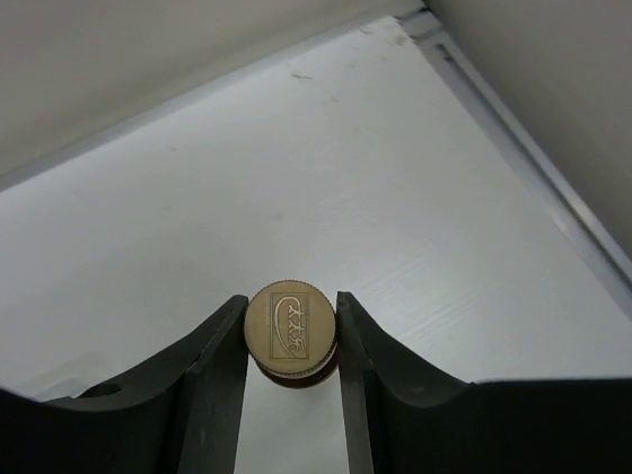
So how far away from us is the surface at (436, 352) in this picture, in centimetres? Maybe 31.5 centimetres.
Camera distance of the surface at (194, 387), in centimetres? 7.8 centimetres, roughly.
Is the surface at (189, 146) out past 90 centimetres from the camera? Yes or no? No
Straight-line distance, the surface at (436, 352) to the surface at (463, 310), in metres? About 0.037 metres apart.
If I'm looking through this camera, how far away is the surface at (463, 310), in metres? The camera is 0.325 metres from the surface at (463, 310).
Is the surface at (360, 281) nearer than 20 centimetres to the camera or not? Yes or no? No
